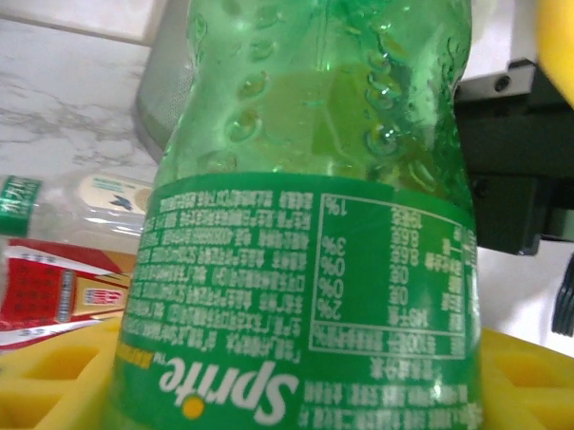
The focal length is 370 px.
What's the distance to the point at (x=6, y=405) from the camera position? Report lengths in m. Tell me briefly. 0.060 meters from the camera.
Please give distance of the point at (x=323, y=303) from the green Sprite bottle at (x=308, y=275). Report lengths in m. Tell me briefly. Straight line: 0.004 meters.
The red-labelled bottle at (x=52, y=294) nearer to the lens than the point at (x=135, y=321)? No.
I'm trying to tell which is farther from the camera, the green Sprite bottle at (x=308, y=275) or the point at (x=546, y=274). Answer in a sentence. The point at (x=546, y=274) lies farther out.
